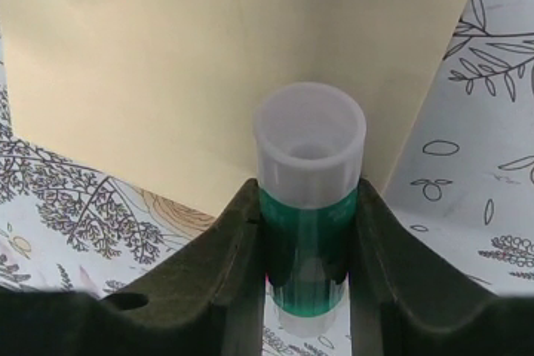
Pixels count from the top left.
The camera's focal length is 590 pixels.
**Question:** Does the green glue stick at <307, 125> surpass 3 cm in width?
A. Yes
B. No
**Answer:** B.

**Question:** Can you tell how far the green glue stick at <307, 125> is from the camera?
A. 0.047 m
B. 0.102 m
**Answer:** B.

